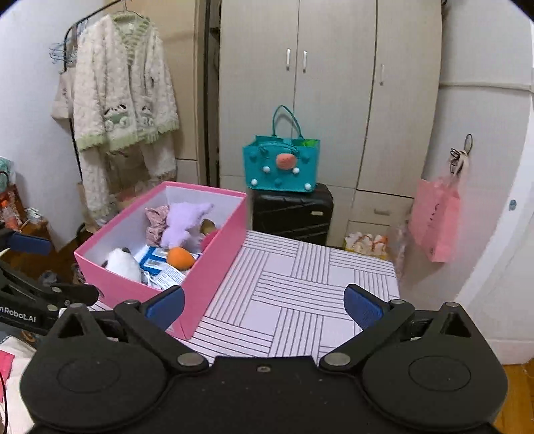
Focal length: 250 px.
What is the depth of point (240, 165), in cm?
120.1
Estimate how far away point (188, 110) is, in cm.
117.3
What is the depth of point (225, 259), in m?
0.432
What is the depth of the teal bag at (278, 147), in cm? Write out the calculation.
Physical size ≈ 29.0 cm
Opposite edges: (246, 146), (319, 150)
Apparent size = √((319 - 246)² + (150 - 146)²) = 73 px
Distance from the camera = focal length × physical size / apparent size = 250 × 29.0 / 73 = 99.3 cm
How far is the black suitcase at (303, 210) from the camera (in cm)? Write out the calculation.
Physical size ≈ 35.0 cm
Opposite edges: (252, 200), (331, 216)
Apparent size = √((331 - 252)² + (216 - 200)²) = 81 px
Distance from the camera = focal length × physical size / apparent size = 250 × 35.0 / 81 = 108.0 cm
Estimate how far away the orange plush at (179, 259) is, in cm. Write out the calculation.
Physical size ≈ 3.6 cm
Opposite edges: (175, 268), (185, 249)
Apparent size = √((185 - 175)² + (268 - 249)²) = 21 px
Distance from the camera = focal length × physical size / apparent size = 250 × 3.6 / 21 = 42.9 cm
